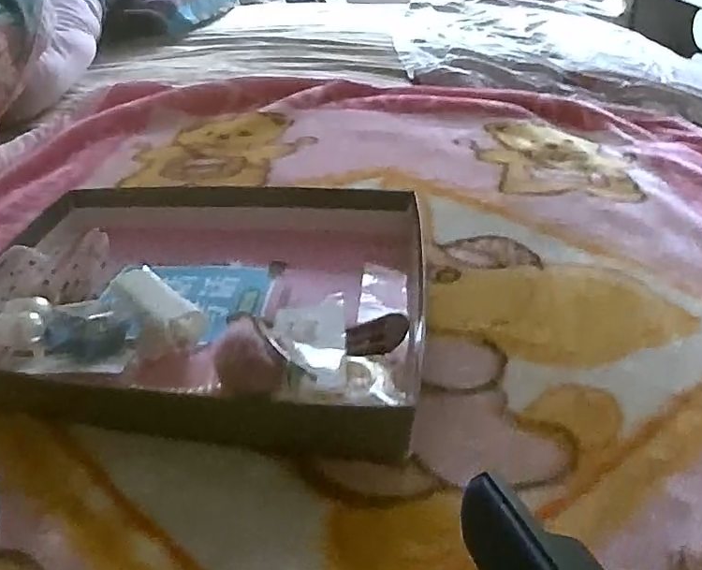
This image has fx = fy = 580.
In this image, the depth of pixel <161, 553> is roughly 22 cm.
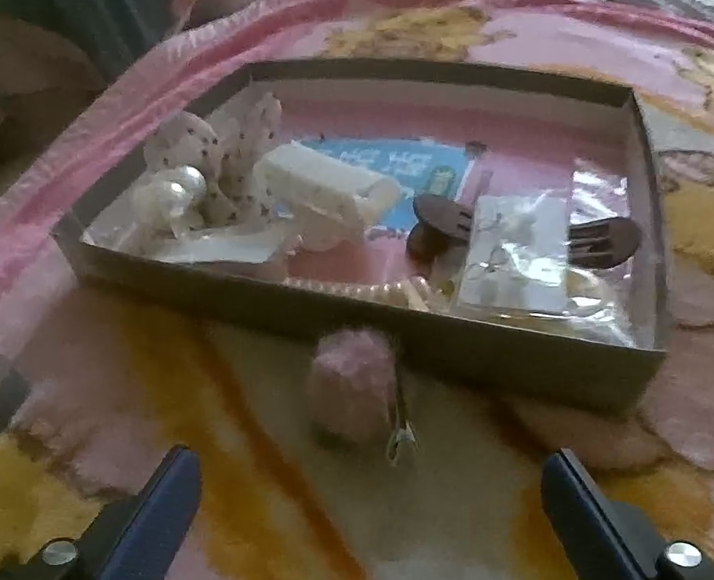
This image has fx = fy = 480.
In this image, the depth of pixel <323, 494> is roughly 15 cm.
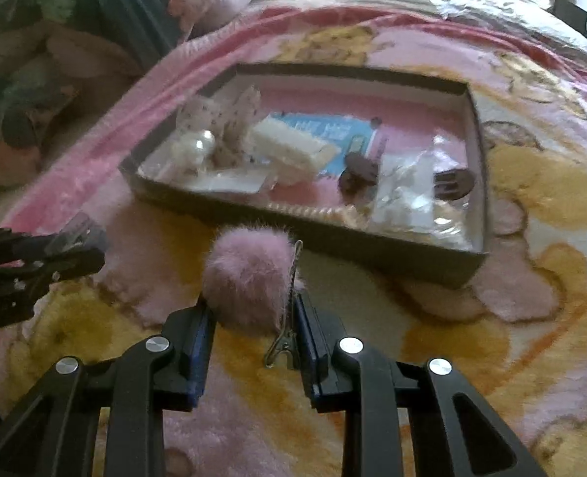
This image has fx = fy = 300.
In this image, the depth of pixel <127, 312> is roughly 19 cm.
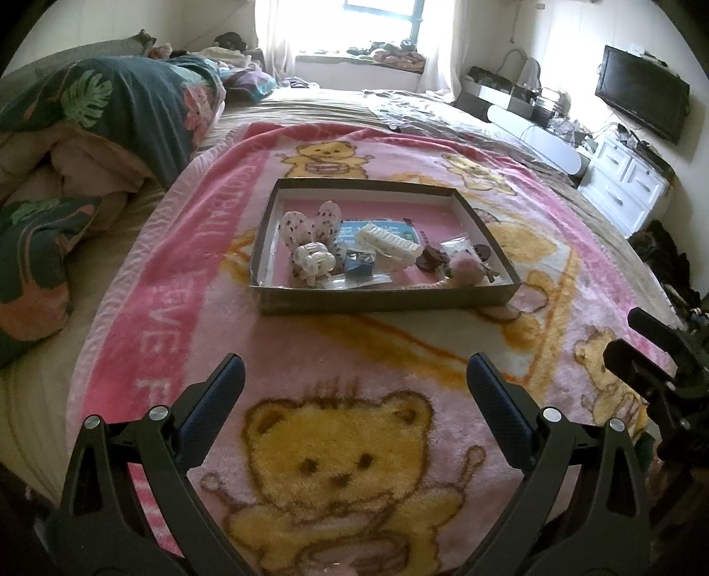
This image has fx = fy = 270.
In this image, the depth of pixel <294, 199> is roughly 41 cm.
